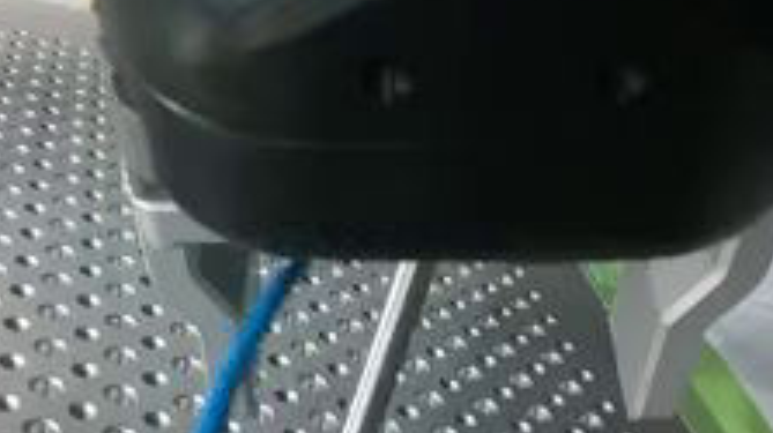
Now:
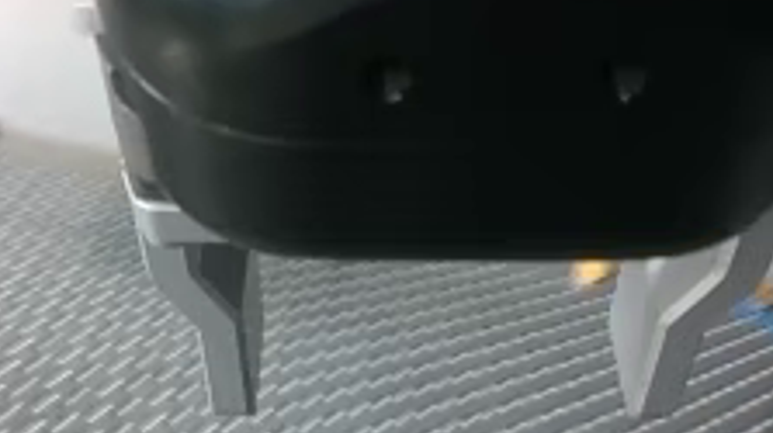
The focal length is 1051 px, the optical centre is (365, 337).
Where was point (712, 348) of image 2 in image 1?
hidden
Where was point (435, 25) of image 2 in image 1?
on the gripper
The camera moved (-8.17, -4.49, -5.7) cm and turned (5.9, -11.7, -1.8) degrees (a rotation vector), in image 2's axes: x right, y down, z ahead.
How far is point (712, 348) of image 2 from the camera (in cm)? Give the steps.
Same point in image 1: hidden, so can't triangulate
Estimated depth ≈ 59.5 cm
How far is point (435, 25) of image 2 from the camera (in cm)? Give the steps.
Same point in image 1: it moves with the camera, so can't triangulate
Estimated depth ≈ 7.5 cm
